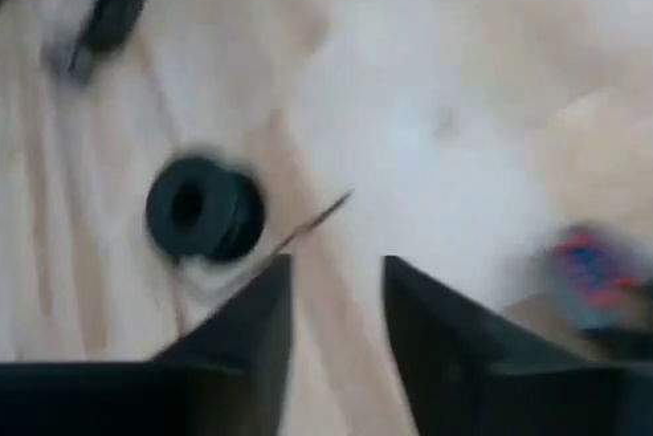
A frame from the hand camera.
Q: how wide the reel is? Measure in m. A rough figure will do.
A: About 0.07 meters.
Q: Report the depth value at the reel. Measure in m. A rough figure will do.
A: About 0.24 meters.
